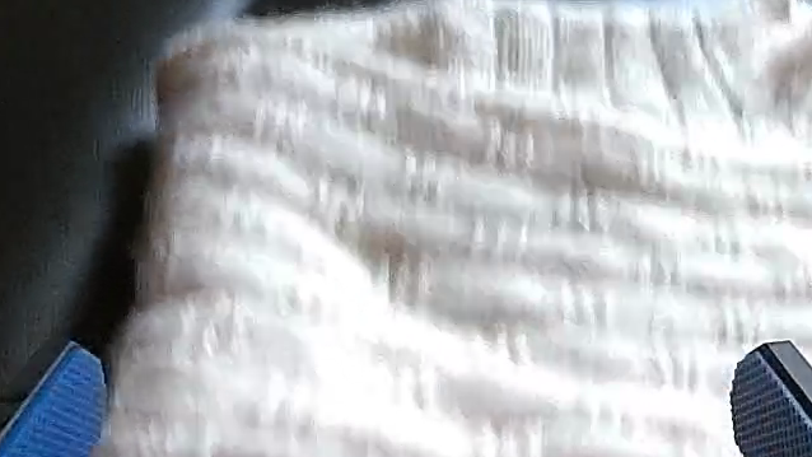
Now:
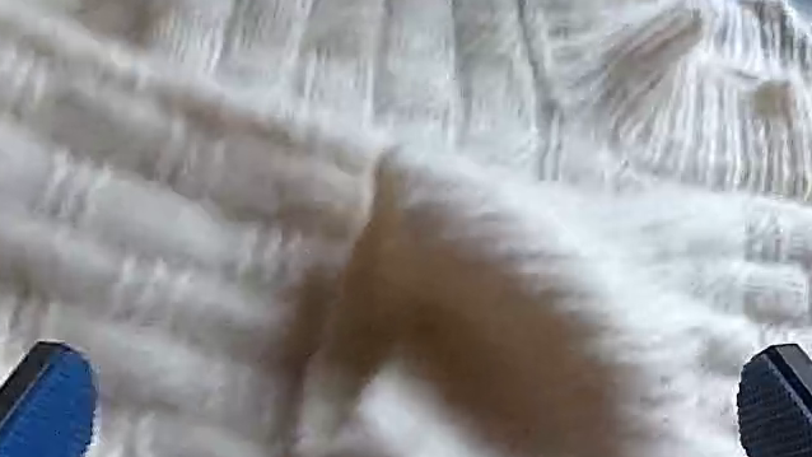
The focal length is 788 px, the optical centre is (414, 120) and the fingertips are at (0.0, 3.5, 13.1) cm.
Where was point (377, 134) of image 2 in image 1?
[633, 126]
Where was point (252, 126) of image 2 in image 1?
[550, 124]
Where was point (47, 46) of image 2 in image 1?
[381, 77]
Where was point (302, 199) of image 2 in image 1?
[599, 171]
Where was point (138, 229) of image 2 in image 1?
[480, 202]
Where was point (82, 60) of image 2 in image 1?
[411, 85]
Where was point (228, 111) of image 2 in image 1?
[531, 114]
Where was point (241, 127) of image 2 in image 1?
[542, 125]
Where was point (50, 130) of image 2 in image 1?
[397, 136]
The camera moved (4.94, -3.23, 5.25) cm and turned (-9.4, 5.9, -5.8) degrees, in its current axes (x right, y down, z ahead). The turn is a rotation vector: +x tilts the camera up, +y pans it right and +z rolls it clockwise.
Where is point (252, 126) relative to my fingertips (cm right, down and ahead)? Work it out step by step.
In image 1: (550, 124)
Lens distortion: small
Corrected for the turn = (550, 124) rotated by (9.4, -5.9, 5.8) degrees = (474, 4)
Disparity in x = 474 - 252 = 222 px
Pixels from centre = 474 - 414 = 60 px
Depth = (focal length * move right - pixels from centre * move ahead) / disparity = (788 * 4.94 - 60 * 5.25) / 222 = (3892.72 - 315) / 222 = 3577.72 / 222 = 16.1 cm
Right of the camera = (x - centre x) * depth / focal length = (252 - 414) * 16.1 / 788 = -3.3 cm
Down from the camera = (y - centre y) * depth / focal length = (126 - 120) * 16.1 / 788 = 0.1 cm
From the fingertips = (right, down, depth) - fingertips = (-3.3, 0.1, 16.1) - (0.0, 3.5, 13.1) = (-3.3, -3.4, 3.0) cm
Would closing now pinch that exact spot? no
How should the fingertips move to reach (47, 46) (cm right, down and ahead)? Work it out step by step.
In image 1: (381, 77)
Lens distortion: too large to triangulate
Estimated depth: about 15.5 cm
Right of the camera: about -7.8 cm
Down from the camera: about -1.6 cm
From the fingertips = (right, down, depth) - fingertips = (-7.8, -1.6, 15.5) - (0.0, 3.5, 13.1) = (-7.8, -5.1, 2.4) cm
Would closing now pinch that exact spot? no
